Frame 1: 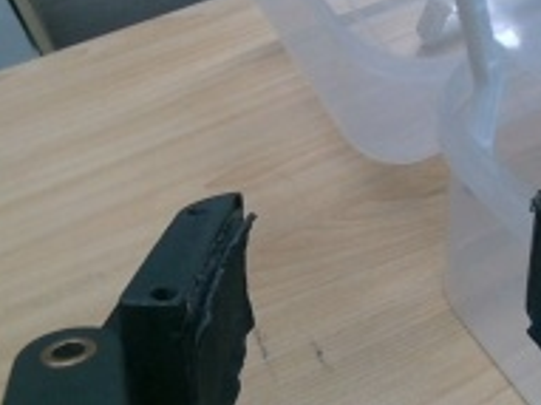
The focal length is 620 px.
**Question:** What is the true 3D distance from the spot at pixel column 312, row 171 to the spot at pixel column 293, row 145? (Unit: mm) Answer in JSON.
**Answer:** {"estimate_mm": 24}

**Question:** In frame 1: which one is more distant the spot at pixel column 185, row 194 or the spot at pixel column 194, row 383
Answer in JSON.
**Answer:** {"estimate": "spot at pixel column 185, row 194"}

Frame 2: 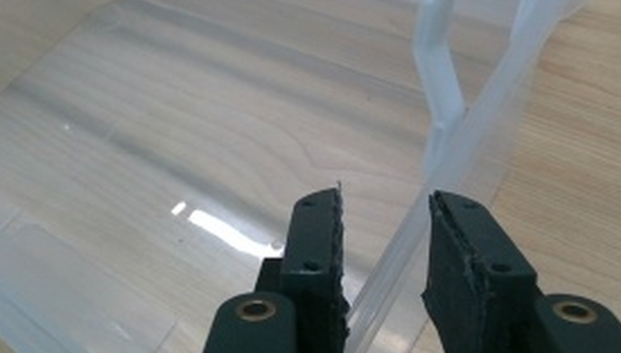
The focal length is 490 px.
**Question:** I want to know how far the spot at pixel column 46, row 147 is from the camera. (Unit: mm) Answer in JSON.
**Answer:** {"estimate_mm": 294}

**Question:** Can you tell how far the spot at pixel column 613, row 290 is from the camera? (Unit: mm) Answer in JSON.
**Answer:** {"estimate_mm": 179}

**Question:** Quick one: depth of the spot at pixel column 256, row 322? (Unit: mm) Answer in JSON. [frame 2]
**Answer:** {"estimate_mm": 68}

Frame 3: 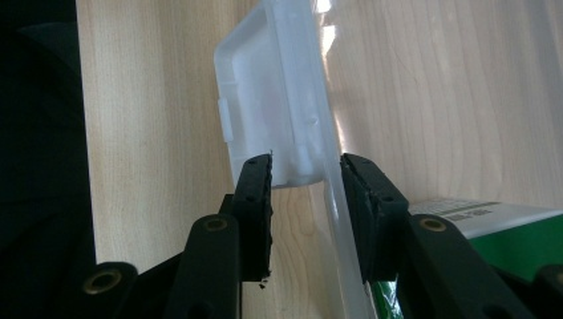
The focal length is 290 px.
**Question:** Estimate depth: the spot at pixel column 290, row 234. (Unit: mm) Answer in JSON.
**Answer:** {"estimate_mm": 178}

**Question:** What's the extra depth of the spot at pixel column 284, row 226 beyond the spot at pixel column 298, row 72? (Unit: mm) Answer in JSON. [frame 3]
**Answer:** {"estimate_mm": 98}

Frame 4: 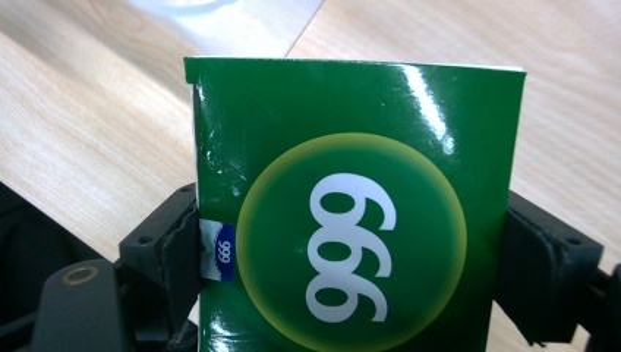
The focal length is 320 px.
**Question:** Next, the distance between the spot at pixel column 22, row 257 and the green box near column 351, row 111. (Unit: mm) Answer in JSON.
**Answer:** {"estimate_mm": 297}

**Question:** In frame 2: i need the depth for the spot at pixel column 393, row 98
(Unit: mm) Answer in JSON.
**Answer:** {"estimate_mm": 257}

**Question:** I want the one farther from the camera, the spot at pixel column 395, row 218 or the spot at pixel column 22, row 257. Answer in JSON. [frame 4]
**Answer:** {"estimate": "spot at pixel column 22, row 257"}

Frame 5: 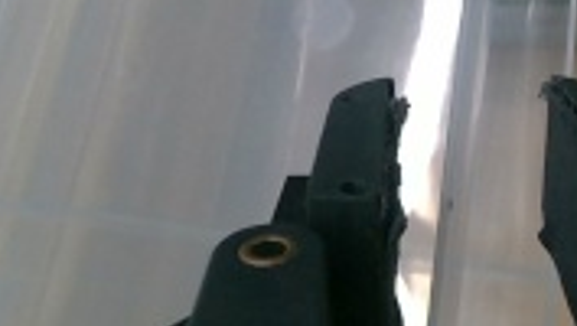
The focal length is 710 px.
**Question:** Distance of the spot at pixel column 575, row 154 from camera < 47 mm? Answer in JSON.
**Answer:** {"estimate": false}

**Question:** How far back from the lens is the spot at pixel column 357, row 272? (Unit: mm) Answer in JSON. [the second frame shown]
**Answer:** {"estimate_mm": 206}

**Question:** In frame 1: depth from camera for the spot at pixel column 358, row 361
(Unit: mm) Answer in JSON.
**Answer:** {"estimate_mm": 255}

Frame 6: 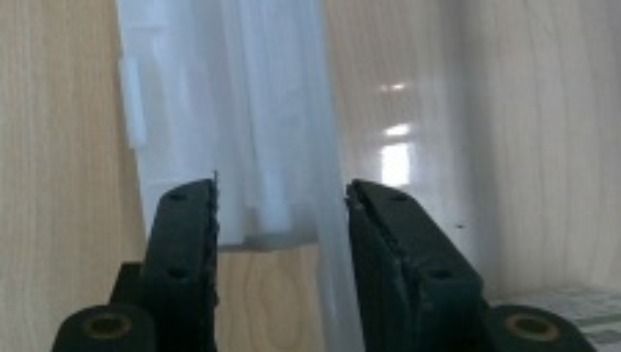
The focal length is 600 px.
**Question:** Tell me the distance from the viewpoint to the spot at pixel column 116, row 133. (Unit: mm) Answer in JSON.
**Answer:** {"estimate_mm": 175}

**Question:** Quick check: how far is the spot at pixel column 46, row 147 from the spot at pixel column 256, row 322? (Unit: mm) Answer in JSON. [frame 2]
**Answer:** {"estimate_mm": 271}

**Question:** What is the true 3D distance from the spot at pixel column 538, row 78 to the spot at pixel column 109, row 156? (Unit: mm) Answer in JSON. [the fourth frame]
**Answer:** {"estimate_mm": 264}

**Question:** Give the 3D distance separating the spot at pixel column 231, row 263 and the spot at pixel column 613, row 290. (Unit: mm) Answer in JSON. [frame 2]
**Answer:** {"estimate_mm": 158}

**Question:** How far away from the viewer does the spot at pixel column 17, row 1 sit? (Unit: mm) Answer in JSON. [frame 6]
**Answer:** {"estimate_mm": 174}

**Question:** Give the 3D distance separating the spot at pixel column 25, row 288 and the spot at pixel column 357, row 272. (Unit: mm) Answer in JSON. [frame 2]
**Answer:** {"estimate_mm": 161}

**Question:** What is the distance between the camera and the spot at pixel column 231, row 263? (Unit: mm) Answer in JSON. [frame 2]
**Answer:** {"estimate_mm": 223}

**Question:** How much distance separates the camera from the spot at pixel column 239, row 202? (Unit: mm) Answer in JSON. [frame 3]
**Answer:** {"estimate_mm": 75}

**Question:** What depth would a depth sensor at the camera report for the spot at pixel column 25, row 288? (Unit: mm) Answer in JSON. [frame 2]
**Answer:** {"estimate_mm": 241}

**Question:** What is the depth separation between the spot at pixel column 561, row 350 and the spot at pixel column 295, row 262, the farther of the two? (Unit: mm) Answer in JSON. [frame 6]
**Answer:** {"estimate_mm": 108}

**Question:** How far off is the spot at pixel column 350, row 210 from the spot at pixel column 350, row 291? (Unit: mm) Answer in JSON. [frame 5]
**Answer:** {"estimate_mm": 10}

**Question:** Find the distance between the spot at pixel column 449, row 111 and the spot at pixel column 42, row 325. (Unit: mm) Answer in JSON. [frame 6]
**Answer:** {"estimate_mm": 138}

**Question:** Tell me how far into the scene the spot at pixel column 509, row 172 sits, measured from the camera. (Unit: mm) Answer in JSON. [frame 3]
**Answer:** {"estimate_mm": 182}

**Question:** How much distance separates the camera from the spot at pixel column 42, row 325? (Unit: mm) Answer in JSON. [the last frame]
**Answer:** {"estimate_mm": 168}

